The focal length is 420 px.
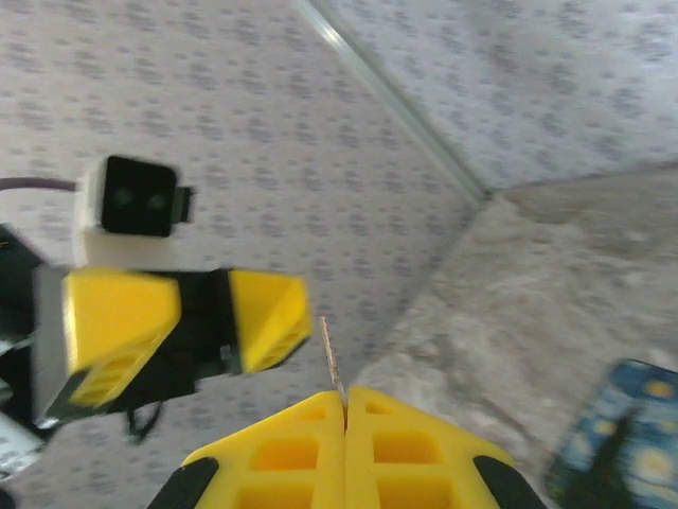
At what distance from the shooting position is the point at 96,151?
666 mm

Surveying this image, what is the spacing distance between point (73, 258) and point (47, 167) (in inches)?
5.81

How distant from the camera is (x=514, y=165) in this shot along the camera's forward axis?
0.776 metres

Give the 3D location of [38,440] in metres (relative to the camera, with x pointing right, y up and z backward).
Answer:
(-0.195, -0.120, -0.264)

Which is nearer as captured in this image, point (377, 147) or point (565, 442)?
point (565, 442)

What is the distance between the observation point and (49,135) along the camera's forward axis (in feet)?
2.109

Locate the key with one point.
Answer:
(332,361)

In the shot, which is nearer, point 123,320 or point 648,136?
point 123,320

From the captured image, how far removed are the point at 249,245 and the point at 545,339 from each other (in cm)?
50.2

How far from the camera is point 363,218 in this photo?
830mm

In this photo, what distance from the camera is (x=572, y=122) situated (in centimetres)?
60.7

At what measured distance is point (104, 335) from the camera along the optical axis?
0.451 ft

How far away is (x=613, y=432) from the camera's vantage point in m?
0.300

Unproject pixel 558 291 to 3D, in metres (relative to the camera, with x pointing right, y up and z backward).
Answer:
(0.284, -0.047, -0.534)

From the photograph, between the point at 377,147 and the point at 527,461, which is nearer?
the point at 527,461

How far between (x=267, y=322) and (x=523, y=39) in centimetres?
54.9

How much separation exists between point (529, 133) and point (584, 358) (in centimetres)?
40.0

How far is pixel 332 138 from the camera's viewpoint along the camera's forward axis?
80.0 centimetres
